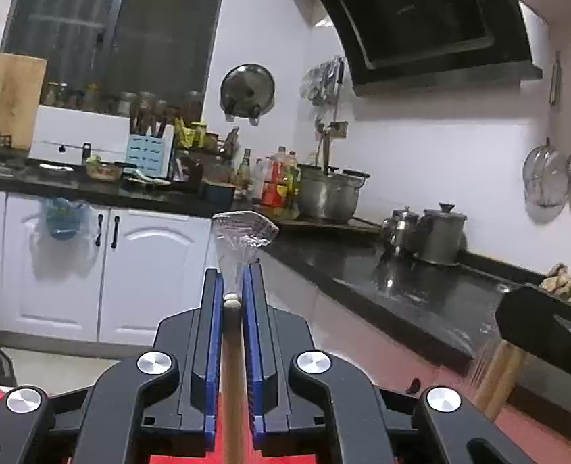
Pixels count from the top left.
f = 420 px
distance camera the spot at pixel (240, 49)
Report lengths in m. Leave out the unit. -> 2.09
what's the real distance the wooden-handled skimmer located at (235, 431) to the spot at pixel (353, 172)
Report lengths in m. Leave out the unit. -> 1.31
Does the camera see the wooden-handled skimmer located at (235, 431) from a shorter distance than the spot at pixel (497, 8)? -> Yes.
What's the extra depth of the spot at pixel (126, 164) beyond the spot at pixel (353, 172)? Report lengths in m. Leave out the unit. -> 0.52
